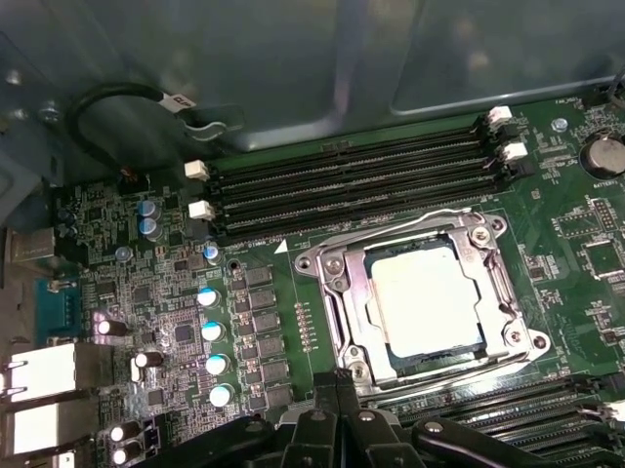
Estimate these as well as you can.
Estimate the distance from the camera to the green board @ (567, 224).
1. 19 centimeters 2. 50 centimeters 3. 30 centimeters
1. 19 centimeters
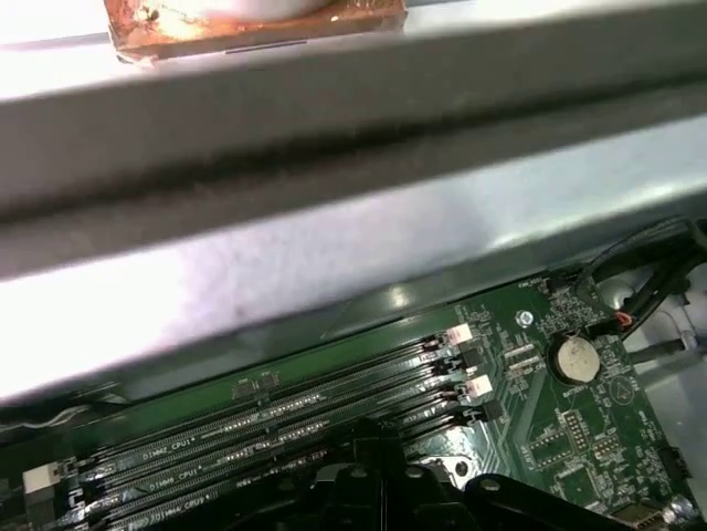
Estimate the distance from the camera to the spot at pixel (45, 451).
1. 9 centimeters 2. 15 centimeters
2. 15 centimeters
